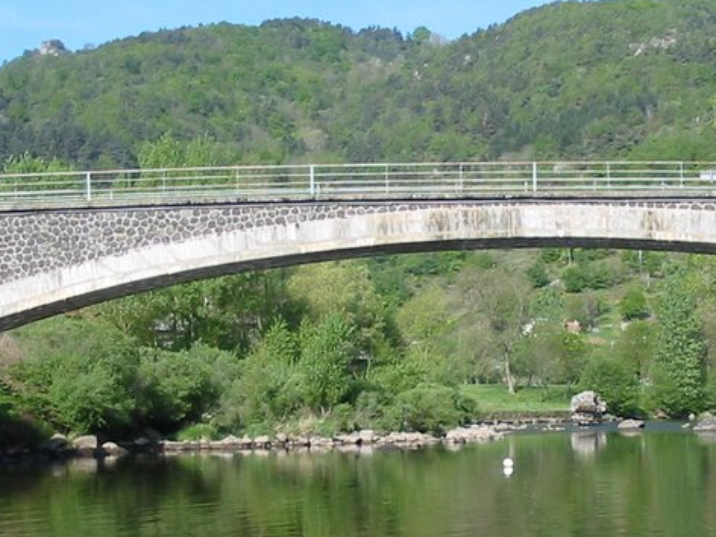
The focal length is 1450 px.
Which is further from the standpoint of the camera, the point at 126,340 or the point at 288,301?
the point at 288,301

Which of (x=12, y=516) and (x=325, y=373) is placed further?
(x=325, y=373)

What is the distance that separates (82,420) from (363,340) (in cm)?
1468

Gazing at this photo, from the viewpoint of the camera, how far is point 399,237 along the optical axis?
3270cm

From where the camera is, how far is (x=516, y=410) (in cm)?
7150

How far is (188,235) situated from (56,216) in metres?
2.95

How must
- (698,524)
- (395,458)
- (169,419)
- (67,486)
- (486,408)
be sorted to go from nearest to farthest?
(698,524)
(67,486)
(395,458)
(169,419)
(486,408)

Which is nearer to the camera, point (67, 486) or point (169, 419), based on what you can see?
point (67, 486)

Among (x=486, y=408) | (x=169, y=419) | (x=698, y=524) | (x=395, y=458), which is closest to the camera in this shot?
(x=698, y=524)

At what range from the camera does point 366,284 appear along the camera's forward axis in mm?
61382

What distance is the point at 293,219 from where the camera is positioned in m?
32.9

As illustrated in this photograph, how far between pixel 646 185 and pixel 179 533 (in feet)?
51.7

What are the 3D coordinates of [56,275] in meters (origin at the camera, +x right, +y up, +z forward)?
(-6.68, -0.18, 33.03)

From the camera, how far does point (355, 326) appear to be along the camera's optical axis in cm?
5792

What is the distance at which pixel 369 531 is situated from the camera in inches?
862

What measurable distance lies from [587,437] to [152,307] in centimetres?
1725

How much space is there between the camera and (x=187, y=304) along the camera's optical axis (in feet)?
184

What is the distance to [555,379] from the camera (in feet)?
258

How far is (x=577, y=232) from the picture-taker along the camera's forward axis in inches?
1296

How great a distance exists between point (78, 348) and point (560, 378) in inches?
1488

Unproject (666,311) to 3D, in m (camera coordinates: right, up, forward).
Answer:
(15.00, -2.06, 69.50)

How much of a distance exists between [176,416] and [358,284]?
13144 millimetres

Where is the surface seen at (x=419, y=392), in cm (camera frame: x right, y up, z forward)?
(229, -463, 5409)
